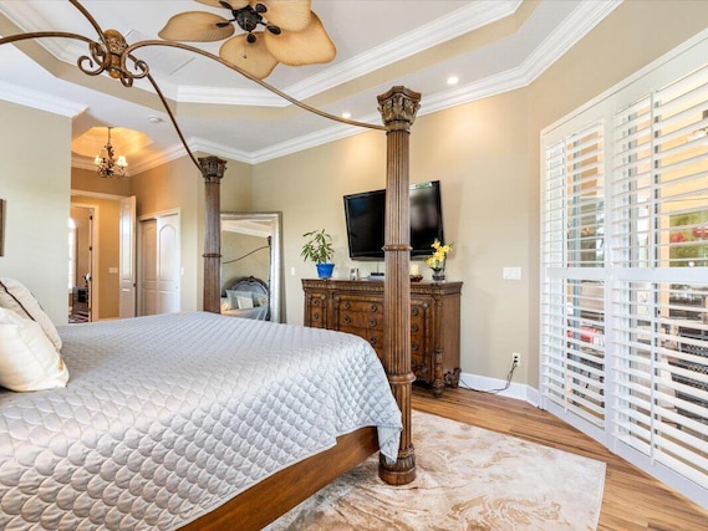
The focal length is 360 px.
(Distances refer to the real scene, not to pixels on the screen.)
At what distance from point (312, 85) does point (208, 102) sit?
1296 millimetres

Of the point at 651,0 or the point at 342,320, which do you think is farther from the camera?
the point at 342,320

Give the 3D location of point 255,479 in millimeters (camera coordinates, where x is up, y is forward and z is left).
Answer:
(-769, 1313, 354)

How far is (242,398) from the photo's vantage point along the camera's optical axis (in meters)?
1.28

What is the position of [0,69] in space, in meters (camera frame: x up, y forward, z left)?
(1.70, 3.16, 3.05)

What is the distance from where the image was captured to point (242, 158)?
18.0 ft

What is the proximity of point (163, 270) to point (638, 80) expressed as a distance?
19.3 ft

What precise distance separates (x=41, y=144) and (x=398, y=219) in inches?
157

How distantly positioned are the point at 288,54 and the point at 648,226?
8.13 ft

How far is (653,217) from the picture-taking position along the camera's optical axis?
193 cm

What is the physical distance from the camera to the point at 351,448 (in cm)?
176

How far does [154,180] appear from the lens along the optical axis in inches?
232

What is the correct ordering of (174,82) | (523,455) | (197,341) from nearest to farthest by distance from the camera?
(197,341) < (523,455) < (174,82)

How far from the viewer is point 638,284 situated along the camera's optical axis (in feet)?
6.87

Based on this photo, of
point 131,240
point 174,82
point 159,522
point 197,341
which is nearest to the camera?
point 159,522

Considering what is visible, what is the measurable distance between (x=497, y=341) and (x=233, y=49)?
317cm

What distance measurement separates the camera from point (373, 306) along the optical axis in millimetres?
3562

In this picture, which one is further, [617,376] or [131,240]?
[131,240]

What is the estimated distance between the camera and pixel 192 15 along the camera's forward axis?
7.40ft

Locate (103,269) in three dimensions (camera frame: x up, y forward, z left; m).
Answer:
(-0.07, 7.06, 4.83)

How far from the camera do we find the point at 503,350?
3257 millimetres

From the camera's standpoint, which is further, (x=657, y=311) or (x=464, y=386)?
(x=464, y=386)

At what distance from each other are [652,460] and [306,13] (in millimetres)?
3144
